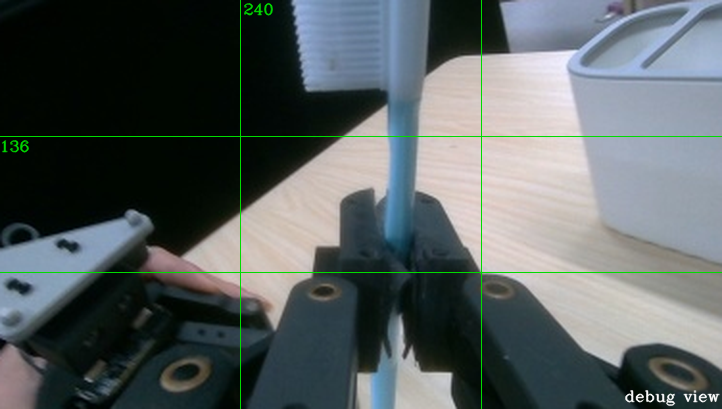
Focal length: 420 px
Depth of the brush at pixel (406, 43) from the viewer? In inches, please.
2.8
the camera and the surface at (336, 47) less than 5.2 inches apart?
Yes
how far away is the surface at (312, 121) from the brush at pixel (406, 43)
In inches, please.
37.5
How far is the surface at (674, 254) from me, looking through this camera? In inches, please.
9.4
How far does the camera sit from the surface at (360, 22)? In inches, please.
2.8
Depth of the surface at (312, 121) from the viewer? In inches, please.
39.3
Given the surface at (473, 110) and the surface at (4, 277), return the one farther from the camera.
surface at (473, 110)
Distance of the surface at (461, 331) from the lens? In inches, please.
2.8
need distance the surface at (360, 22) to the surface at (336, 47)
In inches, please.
0.2
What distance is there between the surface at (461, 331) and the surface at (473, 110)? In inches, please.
17.3
